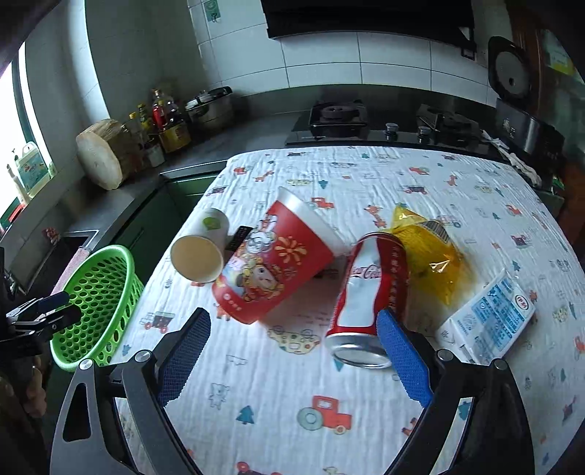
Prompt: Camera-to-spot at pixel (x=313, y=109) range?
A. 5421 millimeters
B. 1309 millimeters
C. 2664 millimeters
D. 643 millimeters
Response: D. 643 millimeters

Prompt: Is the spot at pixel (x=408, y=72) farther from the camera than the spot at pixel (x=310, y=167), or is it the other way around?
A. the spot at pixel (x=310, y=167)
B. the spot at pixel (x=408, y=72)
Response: B. the spot at pixel (x=408, y=72)

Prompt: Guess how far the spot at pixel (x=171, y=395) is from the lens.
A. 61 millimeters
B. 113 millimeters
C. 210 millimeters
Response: A. 61 millimeters

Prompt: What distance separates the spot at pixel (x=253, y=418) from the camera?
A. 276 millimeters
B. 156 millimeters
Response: B. 156 millimeters

